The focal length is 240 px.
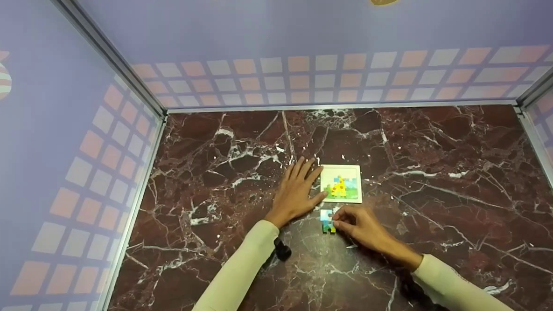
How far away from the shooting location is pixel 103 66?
67.2 cm

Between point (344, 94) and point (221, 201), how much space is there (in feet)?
1.676

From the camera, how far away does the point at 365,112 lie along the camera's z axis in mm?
781

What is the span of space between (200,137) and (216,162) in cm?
11.1

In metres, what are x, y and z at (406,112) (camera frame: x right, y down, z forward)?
(0.409, -0.137, 0.763)

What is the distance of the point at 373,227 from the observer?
0.528m

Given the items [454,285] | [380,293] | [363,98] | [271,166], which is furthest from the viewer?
[363,98]

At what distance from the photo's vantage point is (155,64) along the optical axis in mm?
728

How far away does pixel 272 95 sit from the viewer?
2.682 feet

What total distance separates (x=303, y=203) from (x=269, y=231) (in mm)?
116

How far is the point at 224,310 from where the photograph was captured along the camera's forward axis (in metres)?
0.463

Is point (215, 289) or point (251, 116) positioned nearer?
point (215, 289)

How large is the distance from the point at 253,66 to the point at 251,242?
48.7cm

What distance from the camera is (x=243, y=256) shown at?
1.739 feet

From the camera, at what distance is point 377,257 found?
583 millimetres

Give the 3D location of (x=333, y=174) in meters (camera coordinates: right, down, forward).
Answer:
(0.160, 0.052, 0.687)

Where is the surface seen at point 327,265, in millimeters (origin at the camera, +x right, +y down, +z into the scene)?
(123, 268, 586)

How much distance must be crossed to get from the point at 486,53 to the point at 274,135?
611 mm

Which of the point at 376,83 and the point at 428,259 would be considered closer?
the point at 428,259

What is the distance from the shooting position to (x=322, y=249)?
0.602 meters

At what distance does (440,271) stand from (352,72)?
0.541 meters

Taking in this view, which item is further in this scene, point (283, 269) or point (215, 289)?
point (283, 269)

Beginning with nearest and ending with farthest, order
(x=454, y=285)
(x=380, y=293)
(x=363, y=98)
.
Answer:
(x=454, y=285), (x=380, y=293), (x=363, y=98)
